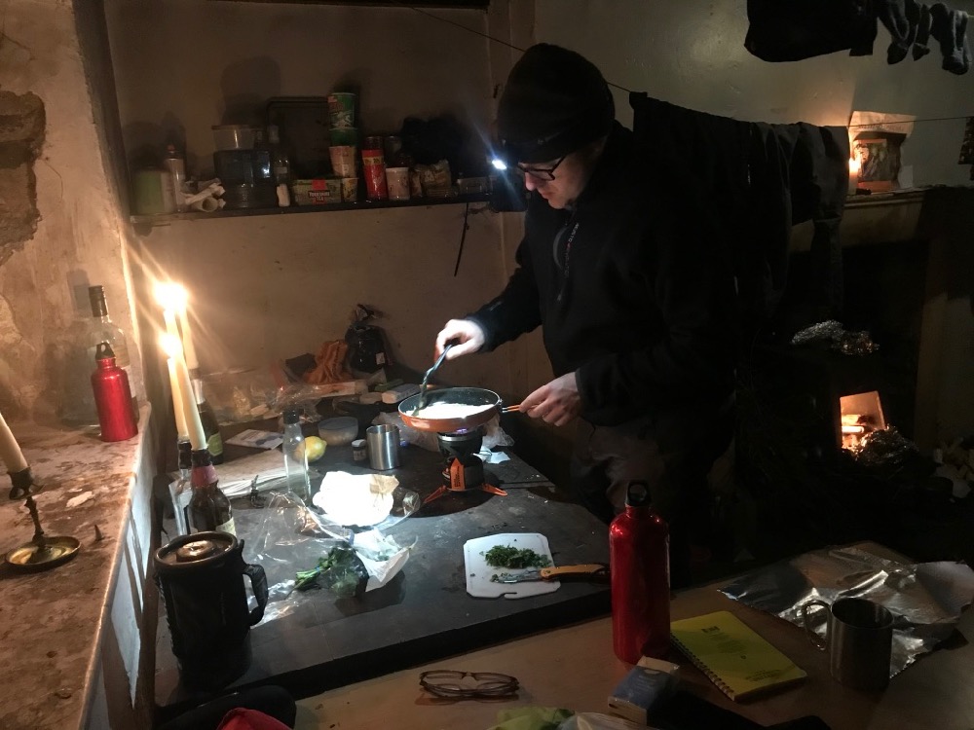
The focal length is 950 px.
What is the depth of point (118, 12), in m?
2.515
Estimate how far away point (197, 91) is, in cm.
265.2
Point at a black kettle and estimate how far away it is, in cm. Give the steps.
Location: (208, 606)
Opposite edges: (201, 532), (218, 688)
Apparent size = √((218 - 201)² + (688 - 532)²) = 157 px
Actual size ≈ 22.5 cm
Distance = focal length · actual size / apparent size = 950 · 22.5 / 157 = 136.1 cm
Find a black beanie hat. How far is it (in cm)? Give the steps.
Location: (552, 105)
Opposite edges: (504, 157), (592, 63)
Apparent size = √((592 - 504)² + (157 - 63)²) = 129 px
Actual size ≈ 23.6 cm
Distance = focal length · actual size / apparent size = 950 · 23.6 / 129 = 173.8 cm
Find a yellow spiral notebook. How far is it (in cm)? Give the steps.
Location: (733, 655)
Opposite edges: (671, 623), (793, 683)
Apparent size = √((793 - 671)² + (683 - 623)²) = 136 px
Actual size ≈ 19.6 cm
Distance = focal length · actual size / apparent size = 950 · 19.6 / 136 = 136.9 cm
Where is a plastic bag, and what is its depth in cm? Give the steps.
Location: (310, 544)
Opposite edges: (243, 546), (403, 564)
Apparent size = √((403 - 243)² + (564 - 546)²) = 161 px
Actual size ≈ 29.5 cm
Distance = focal length · actual size / apparent size = 950 · 29.5 / 161 = 174.1 cm
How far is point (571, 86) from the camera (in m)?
1.707
